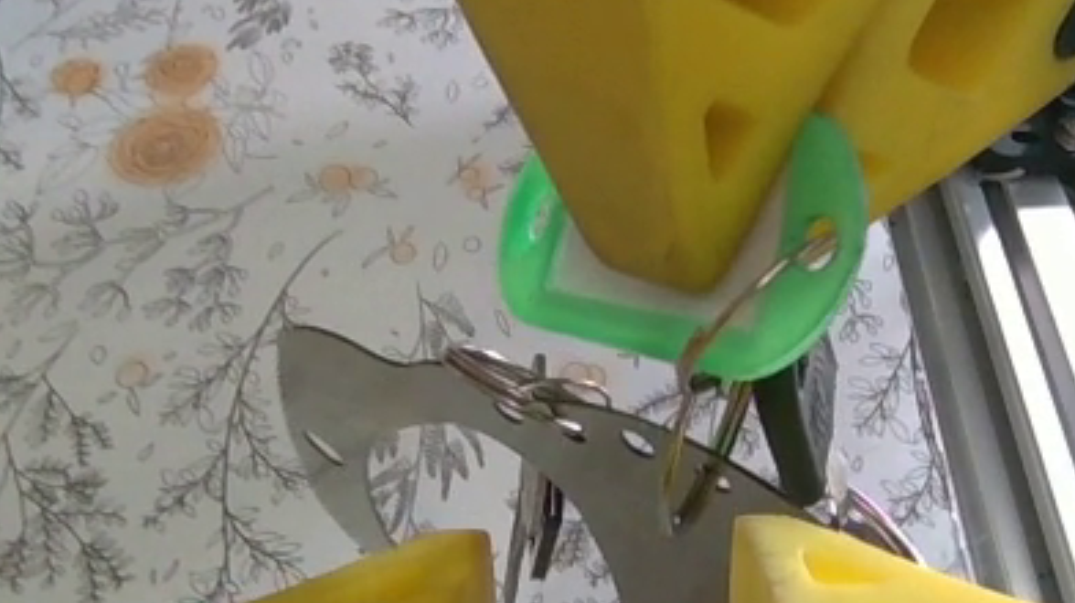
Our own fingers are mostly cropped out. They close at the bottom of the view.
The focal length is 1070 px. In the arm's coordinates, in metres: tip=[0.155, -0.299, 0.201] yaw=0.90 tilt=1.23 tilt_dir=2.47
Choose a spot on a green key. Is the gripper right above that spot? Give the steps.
Green key: at (626, 316)
Going straight down, the gripper lands: below the image
Offset right in the image ≈ 0.002 m
Offset up in the image ≈ 0.015 m
Image right, in the arm's axes = (cos(yaw), sin(yaw)) = (cos(0.90), sin(0.90)) = (0.622, 0.783)
Image up, in the arm's axes = (-sin(yaw), cos(yaw)) = (-0.783, 0.622)
Move = offset right × image right + offset up × image up = 0.002 × (0.622, 0.783) + 0.015 × (-0.783, 0.622) = (-0.011, 0.011) m
Goal = tip + move = (0.155, -0.299) + (-0.011, 0.011) = (0.144, -0.288) m
Distance to move = √((-0.011)² + 0.011²) = 0.016 m
Lined up (within 0.02 m)? 0.016 < 0.02, so yes
